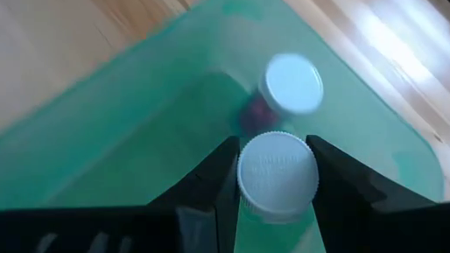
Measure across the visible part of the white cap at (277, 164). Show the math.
Physical size ≈ 2.8 cm
Endpoints: (277, 131), (277, 224)
Apparent size = 224 - 131 = 93 px
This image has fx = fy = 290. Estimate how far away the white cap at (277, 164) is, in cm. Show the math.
Distance from the camera = focal length * physical size / apparent size = 290 * 2.8 / 93 = 8.7 cm
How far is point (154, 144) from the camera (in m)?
0.150
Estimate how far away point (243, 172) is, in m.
0.087
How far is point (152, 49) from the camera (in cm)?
16.8
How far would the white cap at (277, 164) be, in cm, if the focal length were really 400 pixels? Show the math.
Distance from the camera = focal length * physical size / apparent size = 400 * 2.8 / 93 = 12.0 cm
